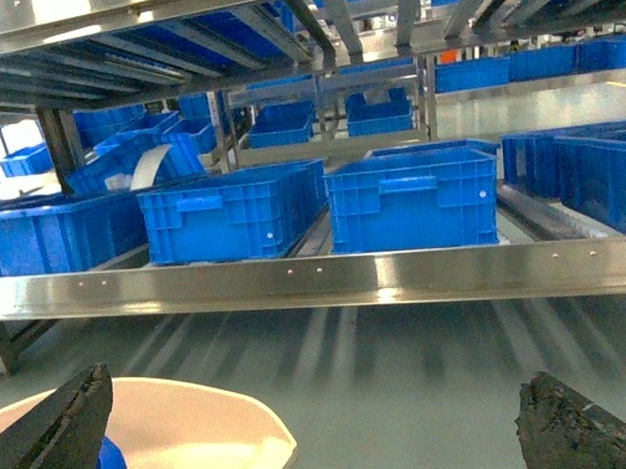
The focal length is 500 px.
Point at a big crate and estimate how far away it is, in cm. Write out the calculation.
Position in the image: (66, 235)
Endpoints: (42, 204), (50, 273)
Span in the image = √((50 − 42)² + (273 − 204)²) = 69 px
Physical span ≈ 16.3 cm
Distance = focal length × physical span ÷ span in the image = 500 × 16.3 ÷ 69 = 118.1 cm
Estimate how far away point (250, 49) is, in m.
1.47
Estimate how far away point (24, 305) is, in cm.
115.5
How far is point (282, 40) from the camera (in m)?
1.32
